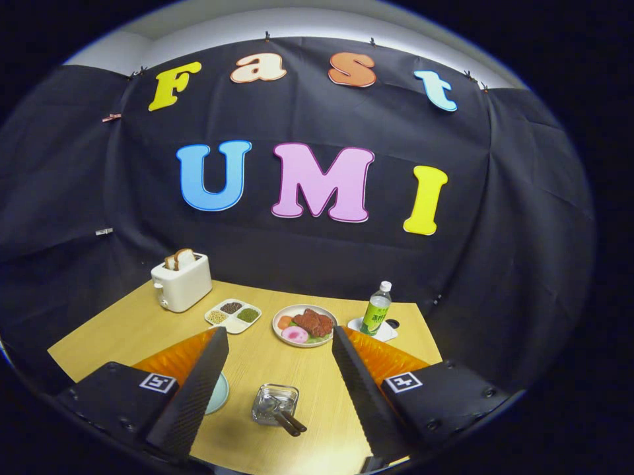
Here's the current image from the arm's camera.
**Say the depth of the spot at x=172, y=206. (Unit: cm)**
About 76.2 cm.

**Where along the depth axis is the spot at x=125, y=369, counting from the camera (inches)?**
About 1.9 in.

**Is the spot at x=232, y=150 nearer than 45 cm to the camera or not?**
No.

